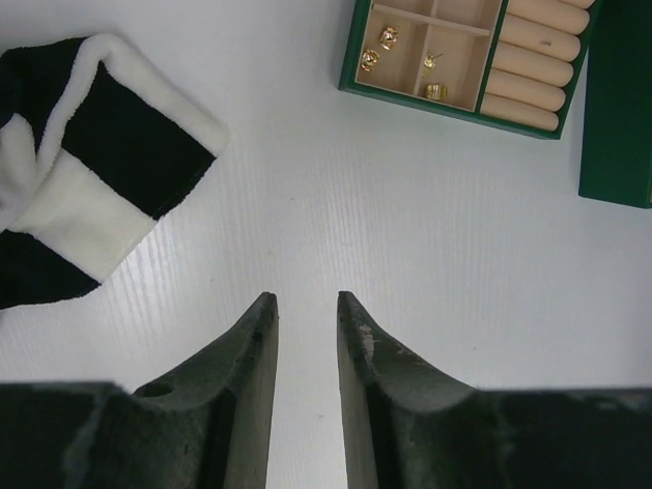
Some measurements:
[request] I want to know how far the surface at <154, 134> is from the camera. Reply in plain English.
[reply] Looks like 256 mm.
[request] The surface at <522, 32> closer than the surface at <512, 180>? Answer yes or no.
[reply] Yes.
[request] Under 500 mm from the camera, the surface at <157, 220>? Answer yes or no.
[reply] Yes.
[request] How far away from the viewer does the surface at <522, 24> sit? Reply in plain English.
[reply] It's about 286 mm away.
[request] Where along the depth axis is the surface at <337, 194>, counting from the camera? Reply in plain English.
[reply] Looks like 306 mm.
[request] If you measured straight from the surface at <522, 24> to the surface at <154, 134> with a ruler, what would you get? Reply in plain English.
[reply] Close to 238 mm.
[request] Say whether the surface at <59, 216> is located less than 200 mm from the camera that shot this. Answer yes or no.
[reply] No.
[request] The surface at <337, 194> from the surface at <512, 180>, distance? Reply in plain English.
[reply] They're about 134 mm apart.
